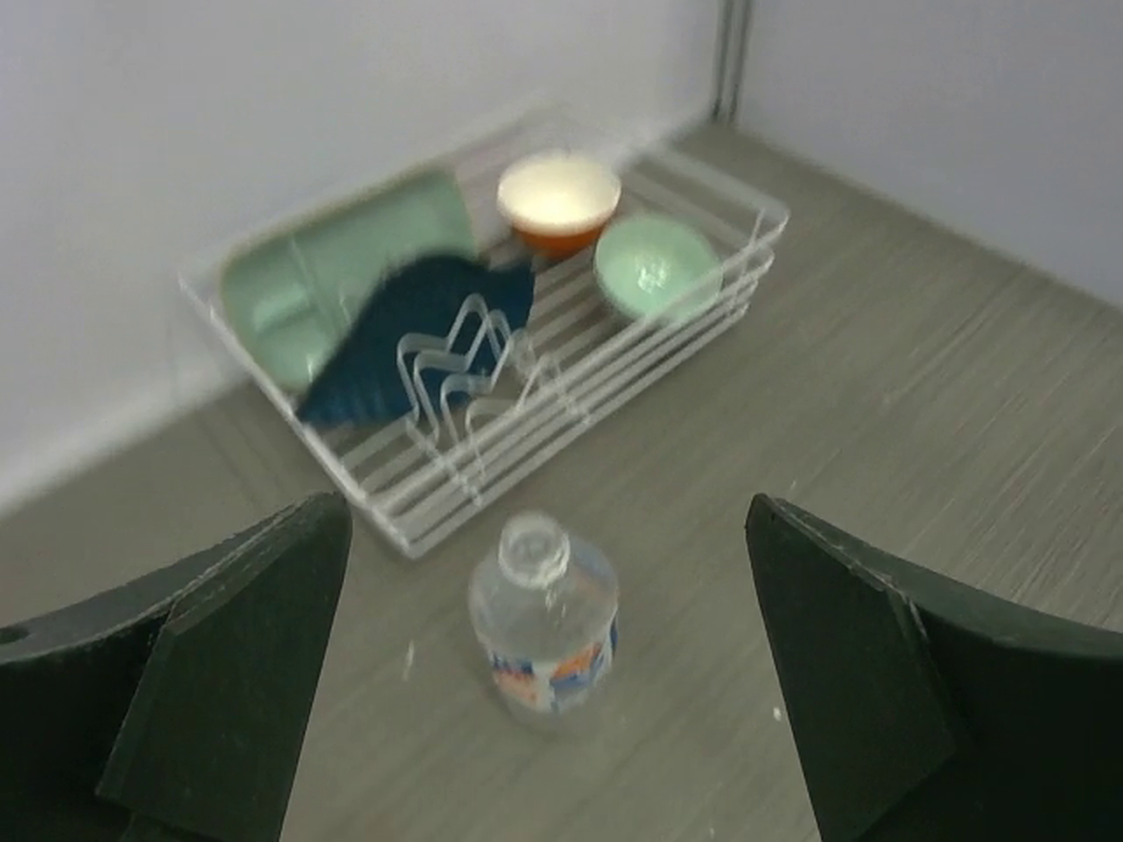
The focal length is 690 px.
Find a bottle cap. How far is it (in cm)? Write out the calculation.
Pixel: (532, 542)
Opposite edges: (499, 550), (569, 550)
Size in the image = 569 - 499 = 70 px
Physical size ≈ 3.1 cm
Distance = focal length × physical size / size in the image = 690 × 3.1 / 70 = 30.6 cm
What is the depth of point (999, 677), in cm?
6.7
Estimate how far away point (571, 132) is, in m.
0.759
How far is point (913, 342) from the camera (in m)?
0.613
